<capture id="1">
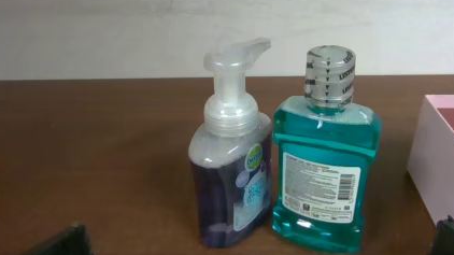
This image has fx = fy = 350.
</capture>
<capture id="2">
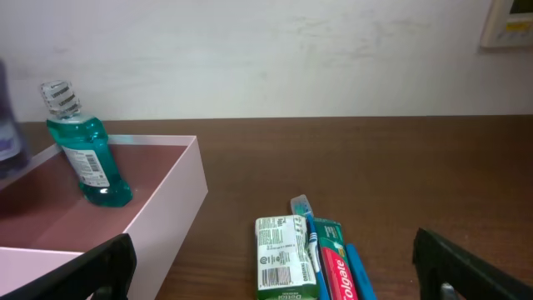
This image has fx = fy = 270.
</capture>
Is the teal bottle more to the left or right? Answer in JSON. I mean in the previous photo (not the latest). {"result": "right"}
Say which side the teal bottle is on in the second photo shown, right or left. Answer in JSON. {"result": "left"}
